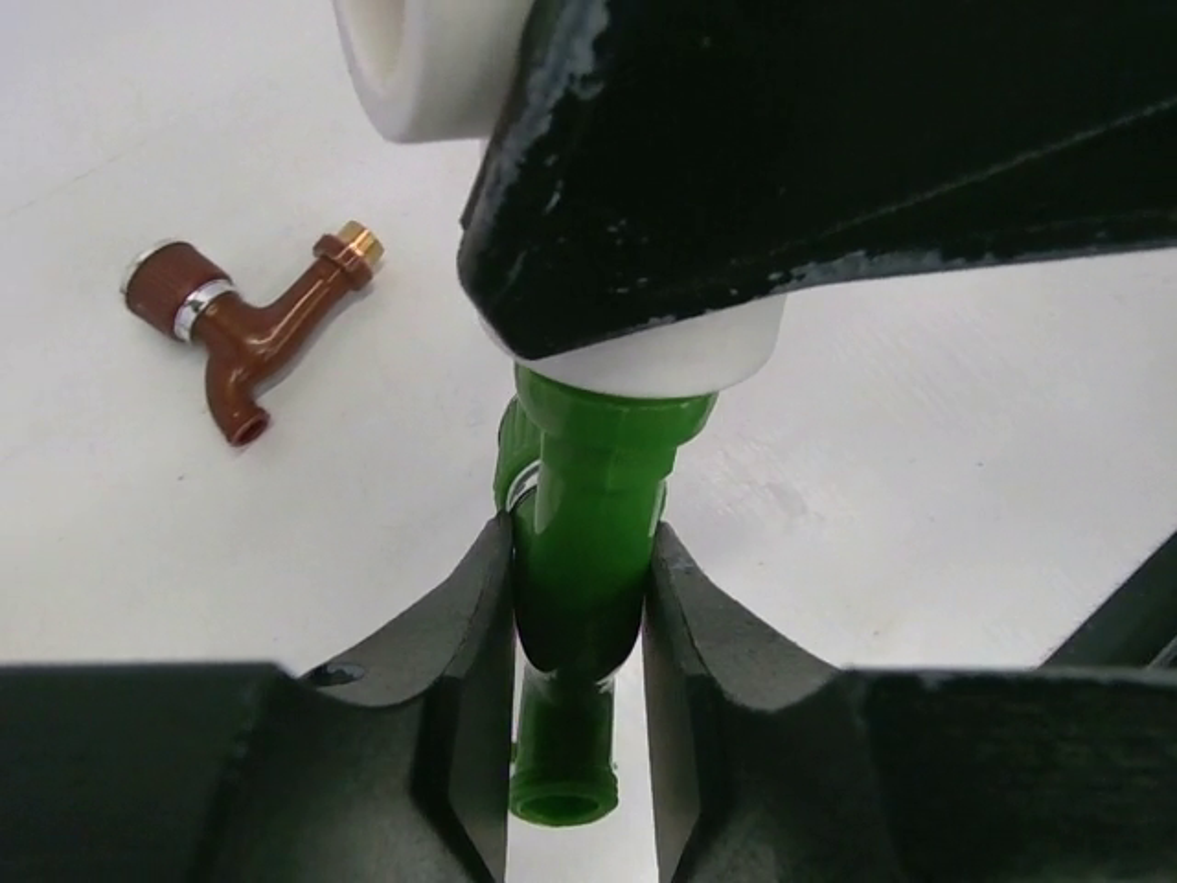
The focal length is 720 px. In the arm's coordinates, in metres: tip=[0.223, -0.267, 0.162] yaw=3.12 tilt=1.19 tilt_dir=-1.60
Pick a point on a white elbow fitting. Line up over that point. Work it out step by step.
White elbow fitting: at (431, 63)
Where the gripper would land: (584, 535)
Gap right in the image: about -0.013 m
Gap up in the image: about 0.012 m
Image right, in the arm's axes = (cos(yaw), sin(yaw)) = (cos(3.12), sin(3.12)) = (-1.000, 0.022)
Image up, in the arm's axes = (-sin(yaw), cos(yaw)) = (-0.022, -1.000)
Move = gap right * image right + gap up * image up = -0.013 * (-1.000, 0.022) + 0.012 * (-0.022, -1.000) = (0.013, -0.012) m
Goal = tip + move = (0.223, -0.267) + (0.013, -0.012) = (0.236, -0.279) m
Length of the move = sqrt(0.013^2 + (-0.012)^2) = 0.018 m
Lined up already (within 0.02 m)? 0.018 < 0.02, so yes
